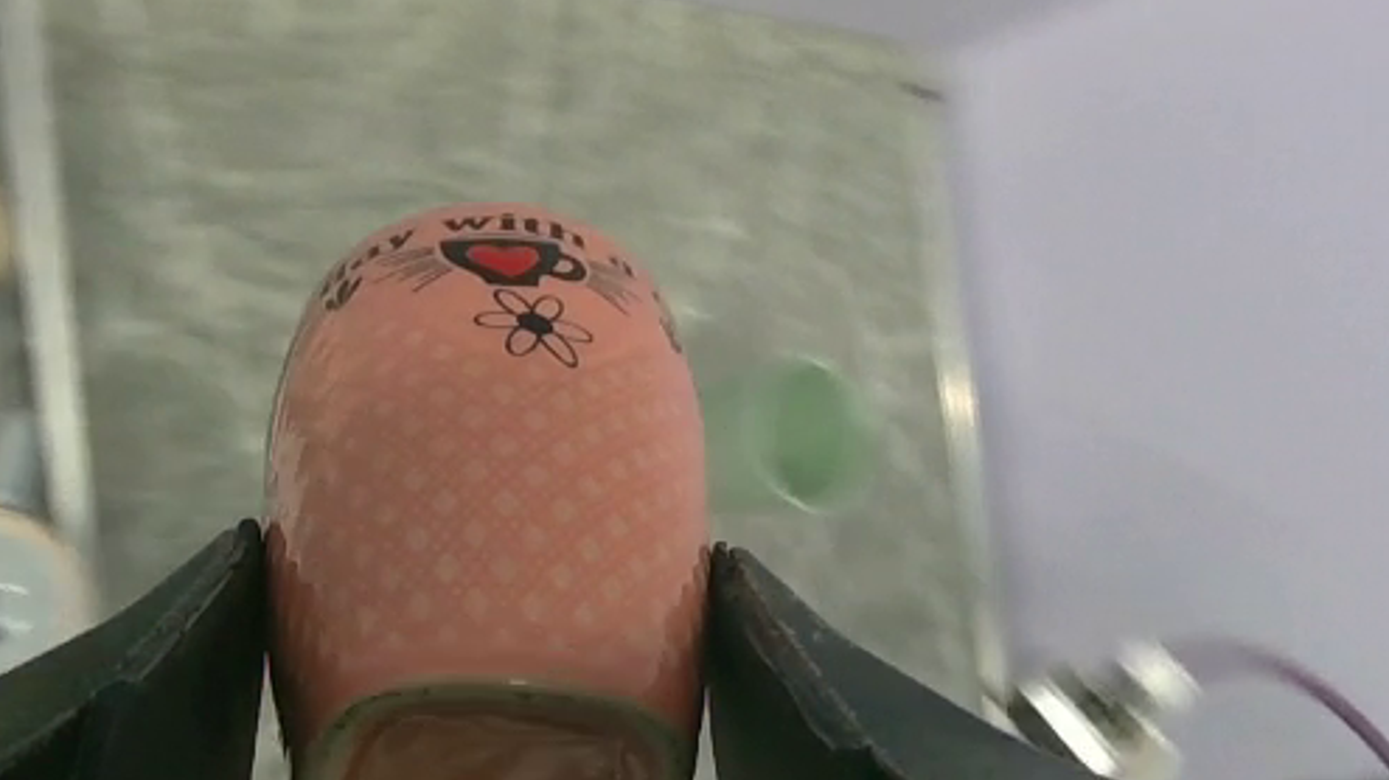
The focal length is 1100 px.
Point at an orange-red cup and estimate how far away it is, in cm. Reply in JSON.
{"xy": [486, 517], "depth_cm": 12.0}
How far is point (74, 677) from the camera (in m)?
0.093
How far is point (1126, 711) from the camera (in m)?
0.409
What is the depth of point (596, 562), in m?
0.120
